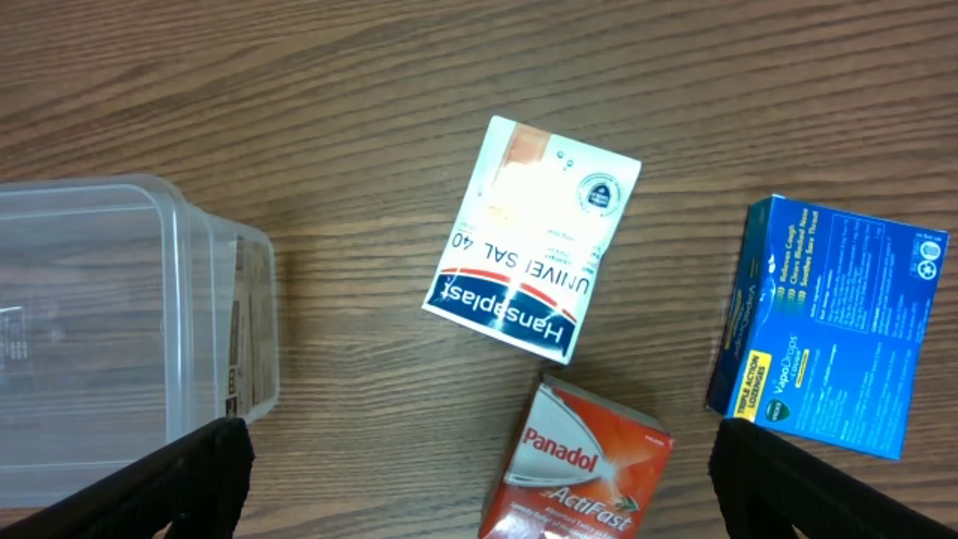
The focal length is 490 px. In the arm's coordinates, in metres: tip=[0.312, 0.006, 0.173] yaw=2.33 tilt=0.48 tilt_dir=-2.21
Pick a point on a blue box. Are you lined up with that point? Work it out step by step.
Blue box: pixel (840, 268)
Where the gripper would land: (504, 342)
Error right in the picture: about 0.163 m
Error up in the picture: about 0.041 m
Picture right, in the arm's axes = (cos(yaw), sin(yaw)) = (cos(2.33), sin(2.33)) = (-0.688, 0.725)
Picture up, in the arm's axes = (-sin(yaw), cos(yaw)) = (-0.725, -0.688)
Move = error right * picture right + error up * picture up = 0.163 * (-0.688, 0.725) + 0.041 * (-0.725, -0.688) = (-0.142, 0.090) m
Target = tip + move = (0.312, 0.006) + (-0.142, 0.090) = (0.170, 0.096) m
Distance to move = sqrt((-0.142)^2 + 0.090^2) = 0.168 m
Lined up (within 0.02 m)? 0.168 >= 0.02, so no
